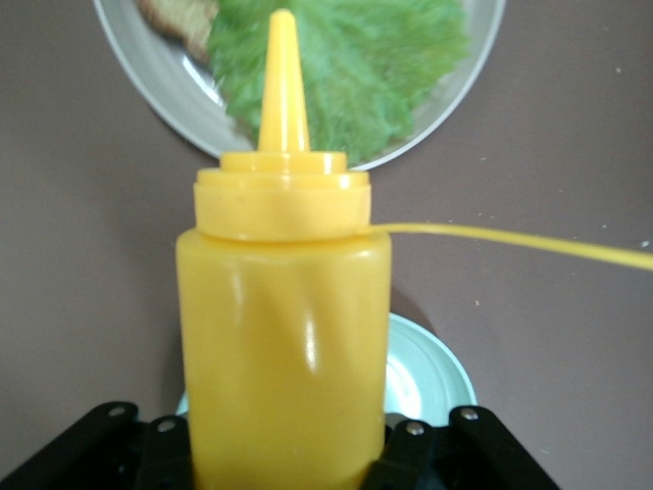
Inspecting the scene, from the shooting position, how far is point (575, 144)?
0.828ft

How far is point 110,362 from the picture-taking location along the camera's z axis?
25.1 cm

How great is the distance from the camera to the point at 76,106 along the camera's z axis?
213mm

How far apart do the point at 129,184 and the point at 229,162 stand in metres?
0.172

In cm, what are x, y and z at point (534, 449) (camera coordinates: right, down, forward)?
(16.3, 16.1, 31.1)

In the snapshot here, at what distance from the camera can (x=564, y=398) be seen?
0.991ft

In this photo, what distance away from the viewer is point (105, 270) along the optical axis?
0.237 metres

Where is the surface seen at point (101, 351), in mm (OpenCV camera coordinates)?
(-144, 67, 249)

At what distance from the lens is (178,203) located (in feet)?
0.762

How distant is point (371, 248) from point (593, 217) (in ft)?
0.820

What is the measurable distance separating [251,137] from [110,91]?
0.082 metres

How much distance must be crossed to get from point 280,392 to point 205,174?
0.157ft

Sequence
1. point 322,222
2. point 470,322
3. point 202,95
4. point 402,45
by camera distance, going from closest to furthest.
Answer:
point 322,222 < point 402,45 < point 202,95 < point 470,322

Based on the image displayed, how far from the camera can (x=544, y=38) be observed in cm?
23.4

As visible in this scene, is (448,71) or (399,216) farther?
(399,216)

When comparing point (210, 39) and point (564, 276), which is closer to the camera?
point (210, 39)

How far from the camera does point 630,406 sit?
12.29 inches

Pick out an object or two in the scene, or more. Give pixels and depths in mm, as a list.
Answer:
- lettuce leaf [357,61]: 187 mm
- beige plate [154,77]: 197 mm
- yellow squeeze bottle [281,348]: 78 mm
